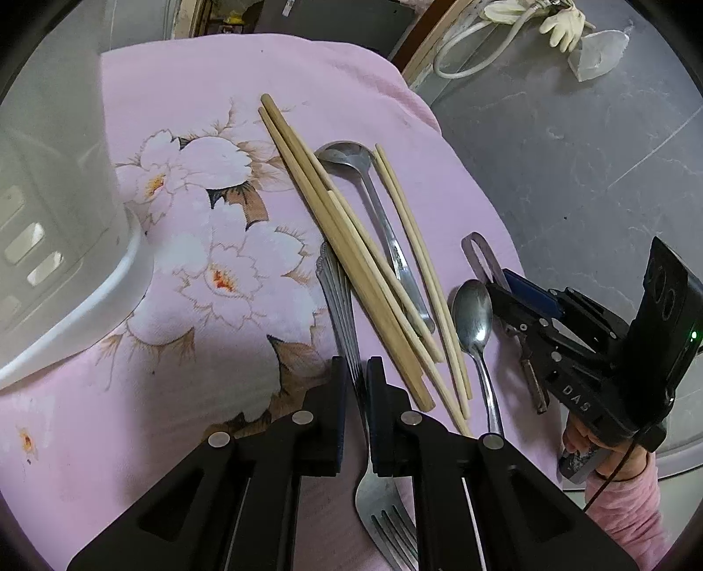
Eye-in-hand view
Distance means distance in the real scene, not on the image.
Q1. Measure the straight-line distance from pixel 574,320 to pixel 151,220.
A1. 27.9 cm

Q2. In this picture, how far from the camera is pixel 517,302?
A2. 15.1 cm

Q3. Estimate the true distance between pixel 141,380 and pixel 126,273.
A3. 4.2 cm

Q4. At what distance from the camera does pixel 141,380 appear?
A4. 7.9 cm

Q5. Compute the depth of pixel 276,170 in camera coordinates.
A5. 15.0 cm

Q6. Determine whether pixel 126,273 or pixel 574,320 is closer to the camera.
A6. pixel 126,273

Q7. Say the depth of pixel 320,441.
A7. 7.2 cm

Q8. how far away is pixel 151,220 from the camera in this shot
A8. 10.4 cm

